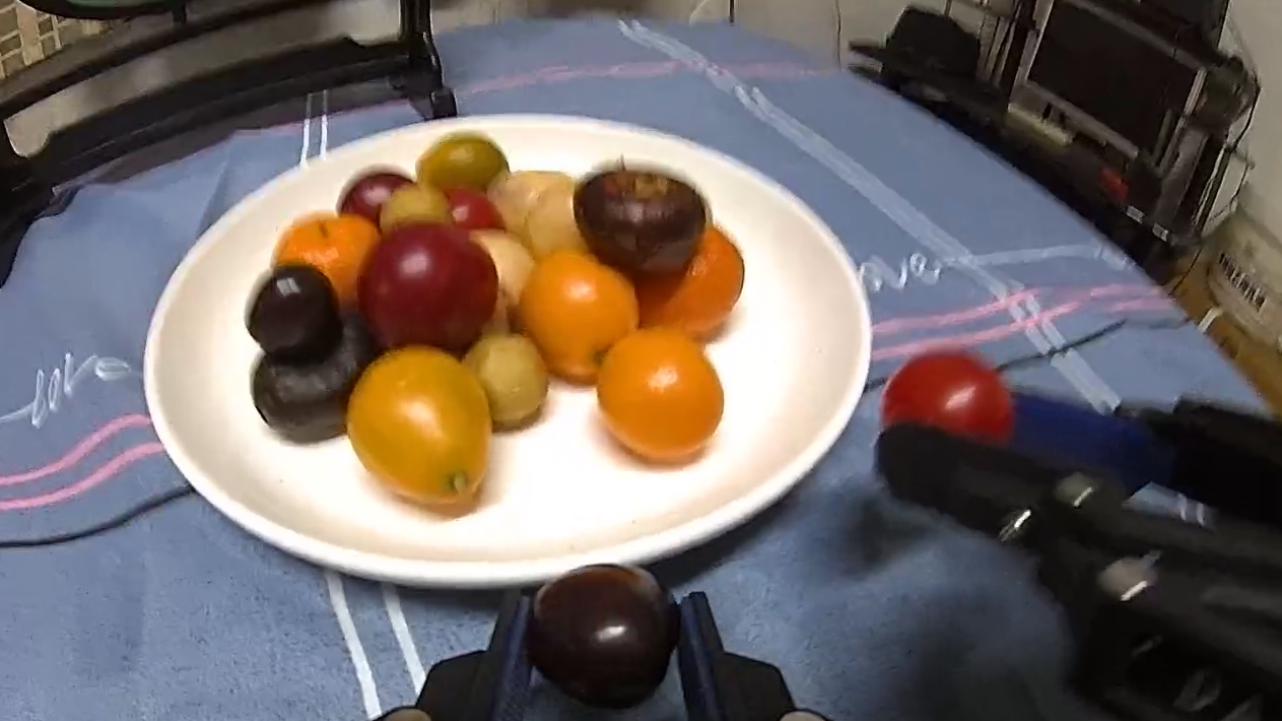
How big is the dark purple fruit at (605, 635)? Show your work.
Real size ≈ 2.6 cm
Opposite edges: (529, 623), (673, 647)
Size in pixels = sqrt((673 - 529)^2 + (647 - 623)^2) = 146 px
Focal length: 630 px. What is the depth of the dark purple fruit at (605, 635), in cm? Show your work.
Distance from the camera = focal length * real size / size in pixels = 630 * 2.6 / 146 = 11.2 cm
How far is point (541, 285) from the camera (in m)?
0.183
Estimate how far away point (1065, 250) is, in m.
0.308
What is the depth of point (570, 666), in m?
0.104
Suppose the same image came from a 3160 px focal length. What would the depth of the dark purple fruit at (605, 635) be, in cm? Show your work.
Distance from the camera = focal length * real size / size in pixels = 3160 * 2.6 / 146 = 56.3 cm
